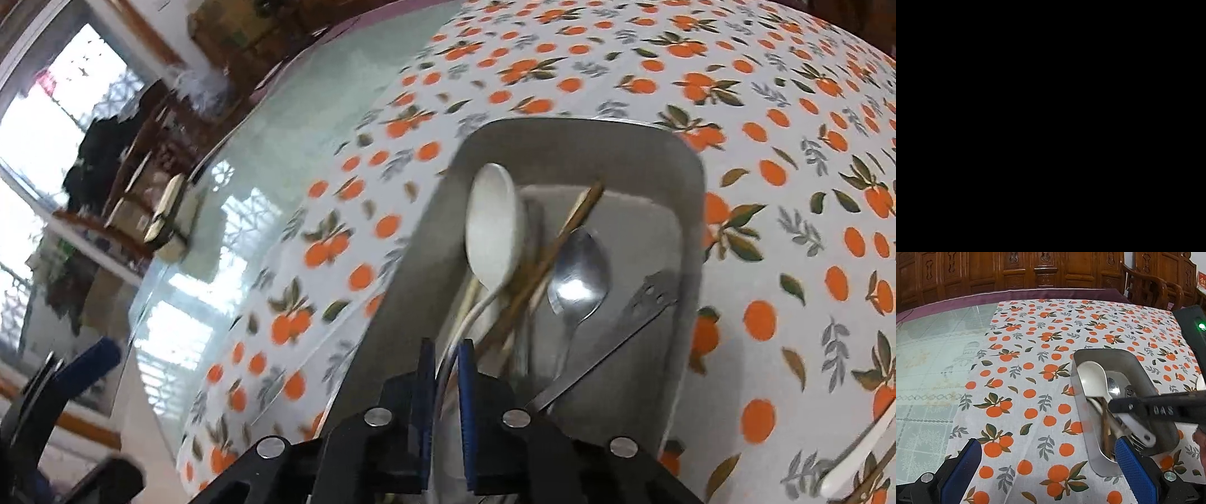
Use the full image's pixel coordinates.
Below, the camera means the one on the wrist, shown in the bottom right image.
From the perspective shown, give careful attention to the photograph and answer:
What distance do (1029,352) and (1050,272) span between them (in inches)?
40.29

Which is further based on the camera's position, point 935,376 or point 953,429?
point 935,376

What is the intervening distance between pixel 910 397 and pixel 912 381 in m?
0.059

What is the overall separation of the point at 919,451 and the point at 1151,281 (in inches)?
46.61

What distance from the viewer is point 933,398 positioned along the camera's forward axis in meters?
0.303

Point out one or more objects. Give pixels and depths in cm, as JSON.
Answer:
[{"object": "metal tray", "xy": [1137, 366], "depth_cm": 30.0}, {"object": "white plastic spoon", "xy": [1093, 378], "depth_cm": 29.1}]

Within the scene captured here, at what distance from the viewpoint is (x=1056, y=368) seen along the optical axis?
360 millimetres

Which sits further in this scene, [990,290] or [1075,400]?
[990,290]

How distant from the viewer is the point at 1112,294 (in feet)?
3.691

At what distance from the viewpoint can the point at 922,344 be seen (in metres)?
0.458

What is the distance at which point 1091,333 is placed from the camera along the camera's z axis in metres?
0.474

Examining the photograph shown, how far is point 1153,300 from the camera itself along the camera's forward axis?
32.43 inches

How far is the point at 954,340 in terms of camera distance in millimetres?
458

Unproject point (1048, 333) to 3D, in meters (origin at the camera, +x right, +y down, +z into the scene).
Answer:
(-0.006, -0.116, 0.463)

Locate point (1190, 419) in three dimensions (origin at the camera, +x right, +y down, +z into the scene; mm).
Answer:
(109, 30, 108)

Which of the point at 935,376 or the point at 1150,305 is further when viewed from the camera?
the point at 1150,305

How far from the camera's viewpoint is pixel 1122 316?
0.577 meters

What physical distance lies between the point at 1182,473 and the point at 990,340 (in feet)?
1.634
